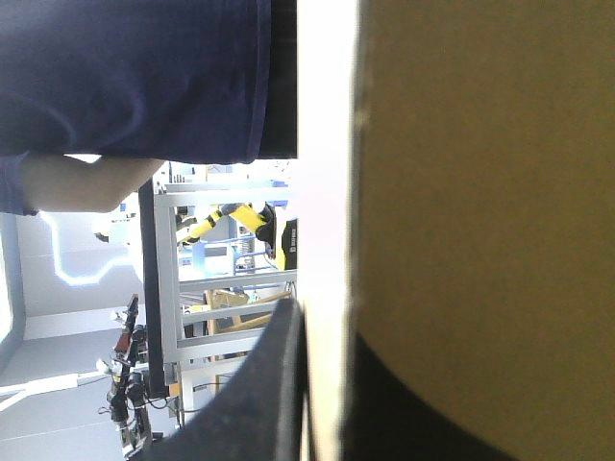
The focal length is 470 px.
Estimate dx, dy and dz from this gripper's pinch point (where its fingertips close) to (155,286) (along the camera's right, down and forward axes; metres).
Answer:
(-0.570, 0.274, 1.706)

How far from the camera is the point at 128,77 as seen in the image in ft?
2.321

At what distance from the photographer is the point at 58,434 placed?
3439 mm

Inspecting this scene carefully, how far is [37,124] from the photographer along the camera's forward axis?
722 millimetres

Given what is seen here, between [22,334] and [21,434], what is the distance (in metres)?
1.848

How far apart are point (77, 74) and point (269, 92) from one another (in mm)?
287

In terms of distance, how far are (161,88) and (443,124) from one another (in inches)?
28.39

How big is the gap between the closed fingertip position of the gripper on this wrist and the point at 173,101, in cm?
68.6

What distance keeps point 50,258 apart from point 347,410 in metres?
5.494

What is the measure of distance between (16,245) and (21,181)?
4857mm

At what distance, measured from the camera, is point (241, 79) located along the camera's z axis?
76.8 cm

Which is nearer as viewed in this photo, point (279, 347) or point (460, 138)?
point (460, 138)

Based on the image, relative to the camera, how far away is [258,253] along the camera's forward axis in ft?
13.560

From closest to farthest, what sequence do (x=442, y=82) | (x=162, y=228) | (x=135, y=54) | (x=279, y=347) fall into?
(x=442, y=82) < (x=279, y=347) < (x=135, y=54) < (x=162, y=228)

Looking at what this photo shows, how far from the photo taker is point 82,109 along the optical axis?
71.8 cm

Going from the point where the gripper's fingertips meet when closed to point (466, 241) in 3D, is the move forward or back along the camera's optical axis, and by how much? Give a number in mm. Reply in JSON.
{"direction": "back", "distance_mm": 48}

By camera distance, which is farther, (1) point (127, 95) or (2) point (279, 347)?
(1) point (127, 95)

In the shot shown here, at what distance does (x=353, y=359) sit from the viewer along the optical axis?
7.5 cm

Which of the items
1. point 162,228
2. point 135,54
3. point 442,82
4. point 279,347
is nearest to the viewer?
point 442,82

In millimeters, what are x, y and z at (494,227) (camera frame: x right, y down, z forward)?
(29, 3, 72)

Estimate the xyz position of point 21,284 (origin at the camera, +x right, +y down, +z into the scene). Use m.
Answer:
(-2.941, 0.814, 5.010)

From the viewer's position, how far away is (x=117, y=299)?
204.12 inches

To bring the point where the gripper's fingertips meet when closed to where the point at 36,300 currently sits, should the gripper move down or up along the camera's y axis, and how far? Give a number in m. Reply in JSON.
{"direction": "down", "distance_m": 0.949}

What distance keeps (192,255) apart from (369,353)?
4.309 meters

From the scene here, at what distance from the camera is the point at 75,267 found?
16.283 feet

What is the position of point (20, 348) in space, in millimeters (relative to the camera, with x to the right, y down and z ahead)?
(-2900, 1451, 4924)

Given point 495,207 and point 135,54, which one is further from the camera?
point 135,54
